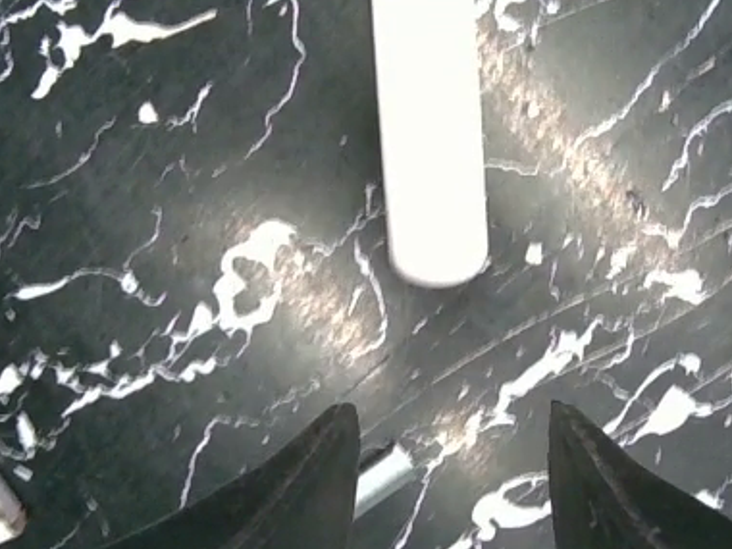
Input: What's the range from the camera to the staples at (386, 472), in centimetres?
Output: I'd say 28.1cm.
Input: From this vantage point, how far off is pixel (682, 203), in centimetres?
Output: The depth is 25.2cm.
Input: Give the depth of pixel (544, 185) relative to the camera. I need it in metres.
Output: I'd say 0.255m.
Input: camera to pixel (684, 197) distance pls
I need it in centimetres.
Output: Looks like 25.1cm.
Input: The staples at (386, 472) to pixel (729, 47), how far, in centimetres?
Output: Approximately 19.1cm.
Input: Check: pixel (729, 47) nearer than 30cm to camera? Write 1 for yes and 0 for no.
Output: 1
